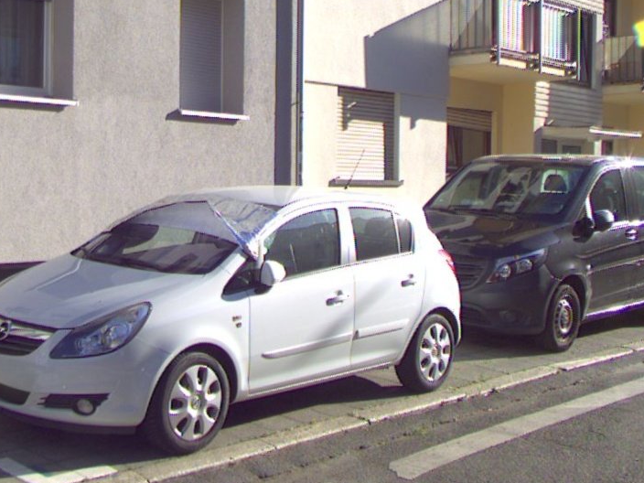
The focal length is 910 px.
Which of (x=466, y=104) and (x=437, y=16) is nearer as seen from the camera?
(x=437, y=16)

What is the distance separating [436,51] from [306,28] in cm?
310

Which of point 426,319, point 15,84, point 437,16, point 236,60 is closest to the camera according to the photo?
point 426,319

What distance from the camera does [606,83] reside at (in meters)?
18.9

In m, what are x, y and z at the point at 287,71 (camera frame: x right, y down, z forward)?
(-0.44, -2.02, 11.34)

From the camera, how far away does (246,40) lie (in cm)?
1079

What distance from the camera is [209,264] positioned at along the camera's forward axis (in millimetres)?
5535

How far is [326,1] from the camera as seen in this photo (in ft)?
40.0

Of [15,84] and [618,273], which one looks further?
[618,273]

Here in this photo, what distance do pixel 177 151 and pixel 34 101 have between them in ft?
6.41

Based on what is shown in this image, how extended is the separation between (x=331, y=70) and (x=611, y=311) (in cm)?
452

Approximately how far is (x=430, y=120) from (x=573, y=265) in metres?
5.42

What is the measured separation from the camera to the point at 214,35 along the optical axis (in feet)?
35.6

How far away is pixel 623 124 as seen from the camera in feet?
69.4

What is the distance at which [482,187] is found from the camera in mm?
10219

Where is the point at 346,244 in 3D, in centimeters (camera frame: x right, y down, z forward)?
(14, 2, 645)

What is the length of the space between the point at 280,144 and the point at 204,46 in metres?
1.52

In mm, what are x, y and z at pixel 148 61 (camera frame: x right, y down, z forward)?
(-1852, -1858, 9562)

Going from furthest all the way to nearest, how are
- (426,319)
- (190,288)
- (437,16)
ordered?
(437,16), (426,319), (190,288)

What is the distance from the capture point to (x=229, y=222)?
583 cm

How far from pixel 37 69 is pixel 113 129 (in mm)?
1045

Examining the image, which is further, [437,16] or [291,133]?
[437,16]

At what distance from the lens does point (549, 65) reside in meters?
15.5
